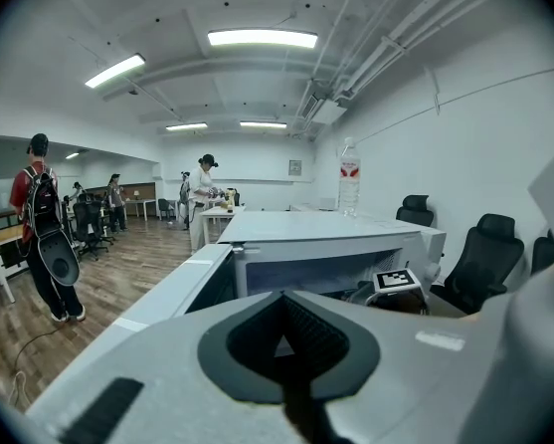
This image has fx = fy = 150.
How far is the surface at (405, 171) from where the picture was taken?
The camera is 157.3 cm from the surface at (405, 171).
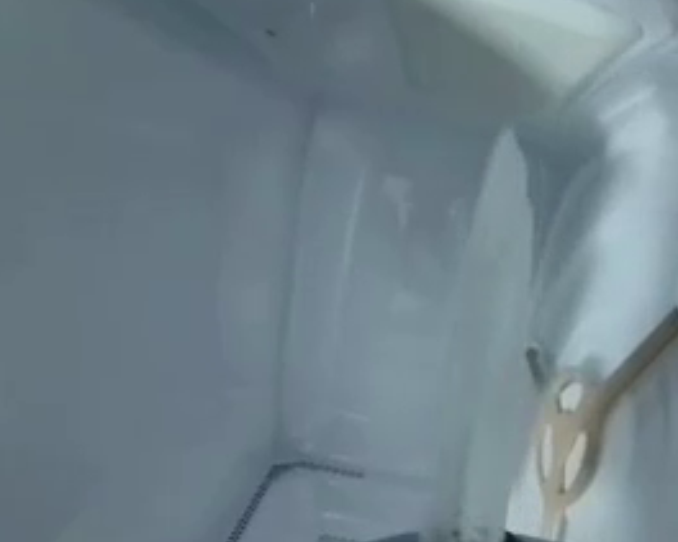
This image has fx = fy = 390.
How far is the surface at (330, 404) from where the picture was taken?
The camera is 35.6 cm from the surface at (330, 404).
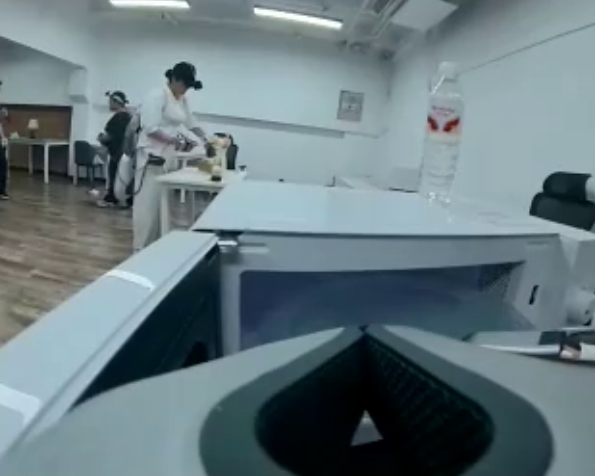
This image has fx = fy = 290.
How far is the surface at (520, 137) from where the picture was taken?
The camera is 178.1 cm from the surface at (520, 137).
